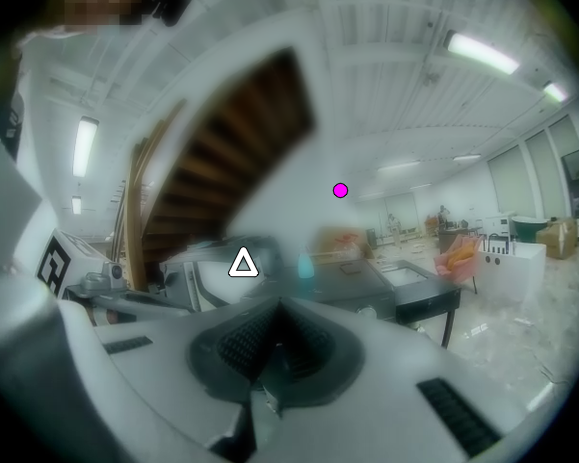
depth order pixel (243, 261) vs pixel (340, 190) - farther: pixel (340, 190)
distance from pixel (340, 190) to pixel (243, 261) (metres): 2.1
